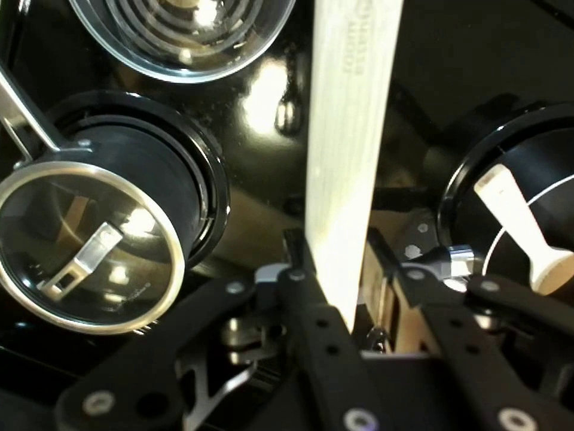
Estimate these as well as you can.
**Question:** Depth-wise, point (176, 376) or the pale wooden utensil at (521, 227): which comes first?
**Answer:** Point (176, 376).

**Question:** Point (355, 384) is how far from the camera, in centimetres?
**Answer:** Approx. 7.7 cm.

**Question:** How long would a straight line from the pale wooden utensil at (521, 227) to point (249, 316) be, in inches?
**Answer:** Approx. 16.0 in.

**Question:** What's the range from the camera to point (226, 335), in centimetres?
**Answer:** Approx. 11.4 cm.

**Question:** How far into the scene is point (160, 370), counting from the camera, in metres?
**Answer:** Approx. 0.088 m.

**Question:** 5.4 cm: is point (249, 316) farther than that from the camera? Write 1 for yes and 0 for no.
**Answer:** 1

